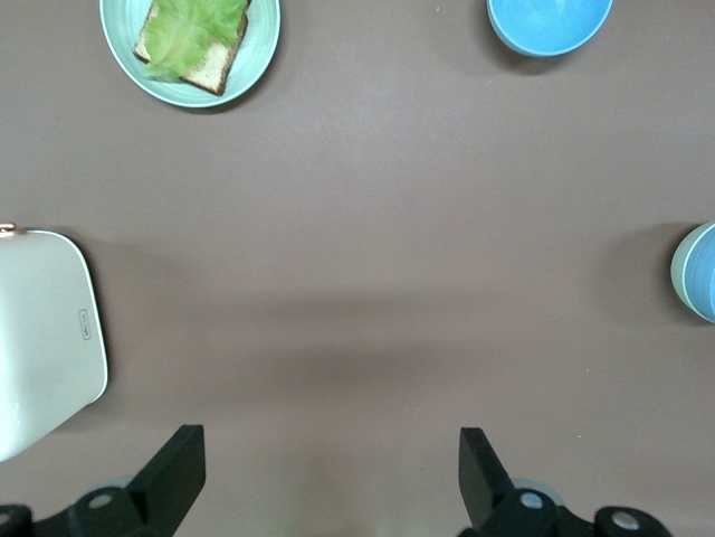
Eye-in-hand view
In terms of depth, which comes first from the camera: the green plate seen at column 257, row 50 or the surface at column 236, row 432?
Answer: The green plate seen at column 257, row 50.
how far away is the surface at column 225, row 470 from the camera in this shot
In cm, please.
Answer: 61.1 centimetres.
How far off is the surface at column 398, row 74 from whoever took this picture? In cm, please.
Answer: 51.2 centimetres.
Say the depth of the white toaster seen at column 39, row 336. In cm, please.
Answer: 44.9 centimetres.
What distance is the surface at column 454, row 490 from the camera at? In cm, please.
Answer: 61.6 centimetres.
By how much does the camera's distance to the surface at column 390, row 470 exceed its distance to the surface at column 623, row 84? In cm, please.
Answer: 9.5 centimetres.
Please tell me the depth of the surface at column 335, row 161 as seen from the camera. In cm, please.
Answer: 52.9 centimetres.
